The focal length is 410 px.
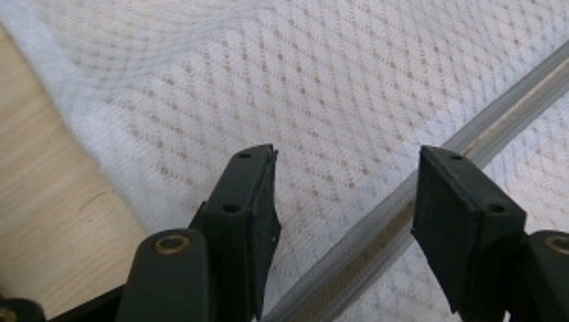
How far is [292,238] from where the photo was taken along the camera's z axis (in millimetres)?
132

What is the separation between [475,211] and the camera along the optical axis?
0.075 metres

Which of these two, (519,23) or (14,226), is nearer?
(14,226)

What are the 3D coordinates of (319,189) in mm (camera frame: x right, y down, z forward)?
(12, 10, 139)

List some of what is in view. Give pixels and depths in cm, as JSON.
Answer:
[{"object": "zipper", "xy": [507, 123], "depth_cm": 15.1}]

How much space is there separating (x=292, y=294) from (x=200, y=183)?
0.047 metres

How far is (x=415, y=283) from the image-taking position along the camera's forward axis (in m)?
0.119

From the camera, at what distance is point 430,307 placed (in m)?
0.121

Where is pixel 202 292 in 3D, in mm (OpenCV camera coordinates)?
(-13, 20, 63)

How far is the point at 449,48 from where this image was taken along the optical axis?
0.163m

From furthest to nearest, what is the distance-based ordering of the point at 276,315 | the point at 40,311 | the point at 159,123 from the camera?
the point at 159,123 > the point at 276,315 > the point at 40,311

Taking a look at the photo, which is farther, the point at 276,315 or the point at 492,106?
the point at 492,106

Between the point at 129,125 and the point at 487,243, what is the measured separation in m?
0.120

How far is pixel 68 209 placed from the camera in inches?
5.32

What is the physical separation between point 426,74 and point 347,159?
0.049 metres

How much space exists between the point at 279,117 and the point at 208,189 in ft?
0.118

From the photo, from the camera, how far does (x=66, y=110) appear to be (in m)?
0.148

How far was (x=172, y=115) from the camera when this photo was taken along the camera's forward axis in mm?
148
